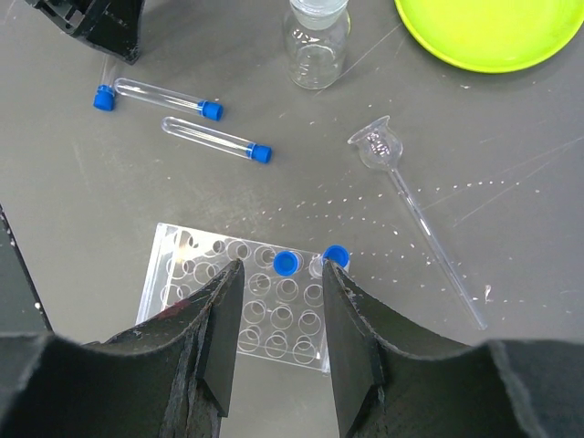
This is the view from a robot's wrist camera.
If the arm reached for the image centre instead of the lime-green plate at (479,36), which way would it need to shift to reach the lime-green plate at (479,36), right or left? Format: JSON

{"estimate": "right"}

Suppose a hand presses on the camera-view right side of the blue cap at (104,100) and shoves it sideways; will the blue cap at (104,100) go away from the gripper or toward the gripper? Format: JSON

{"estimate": "away from the gripper"}

On which side of the blue cap at (104,100), left or right as the camera sees it, should a brace go so it doesn't tip when the gripper pulls it sideways? Format: JSON

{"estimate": "right"}

